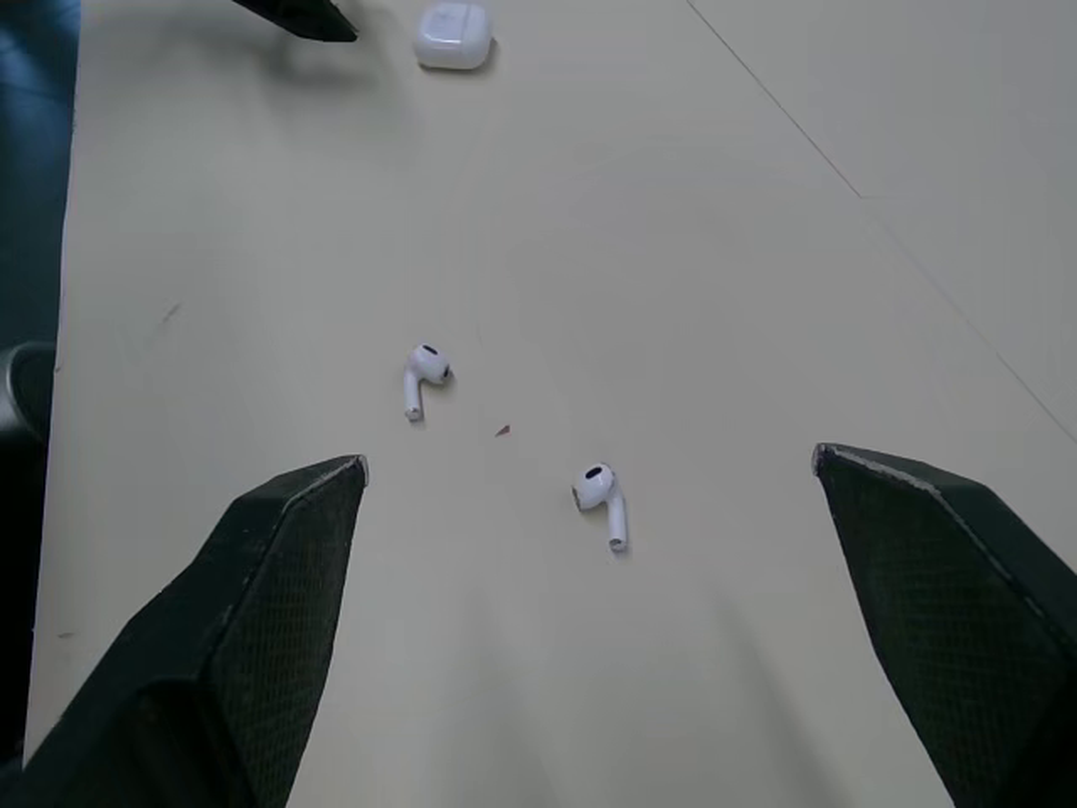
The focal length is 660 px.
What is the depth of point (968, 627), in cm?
6.8
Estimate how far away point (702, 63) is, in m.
0.394
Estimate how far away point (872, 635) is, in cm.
8.8
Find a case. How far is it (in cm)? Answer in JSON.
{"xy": [455, 36], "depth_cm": 34.7}
